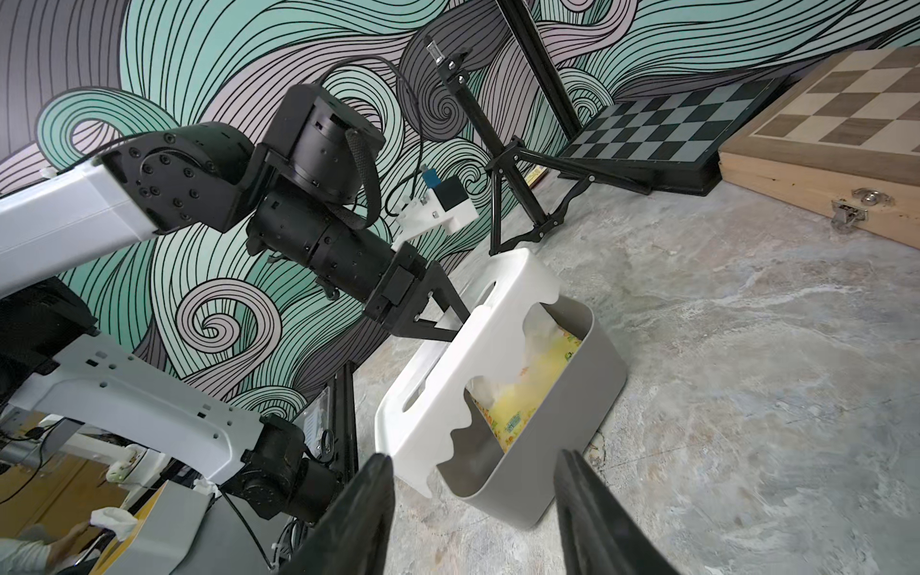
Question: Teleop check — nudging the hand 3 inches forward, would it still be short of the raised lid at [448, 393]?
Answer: yes

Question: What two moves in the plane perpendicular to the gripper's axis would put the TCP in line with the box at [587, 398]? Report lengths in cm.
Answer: 10.1 centimeters to the right and 11.8 centimeters down

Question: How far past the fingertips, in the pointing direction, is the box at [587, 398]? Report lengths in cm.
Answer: about 14.5 centimeters

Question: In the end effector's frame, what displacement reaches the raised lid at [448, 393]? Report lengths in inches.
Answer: 0.6 inches to the left, 3.3 inches down and 4.6 inches forward

